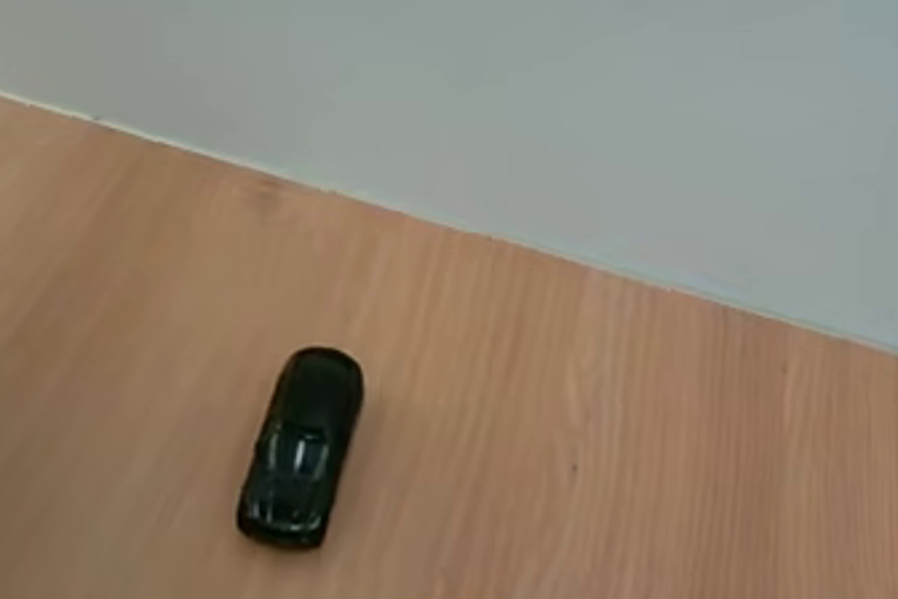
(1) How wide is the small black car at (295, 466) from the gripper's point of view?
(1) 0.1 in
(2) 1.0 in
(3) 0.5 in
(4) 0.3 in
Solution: 2
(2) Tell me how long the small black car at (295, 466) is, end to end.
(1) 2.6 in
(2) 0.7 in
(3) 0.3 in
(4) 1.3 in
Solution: 1
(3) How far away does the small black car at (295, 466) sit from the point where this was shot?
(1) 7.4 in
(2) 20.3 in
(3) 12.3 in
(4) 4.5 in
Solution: 3
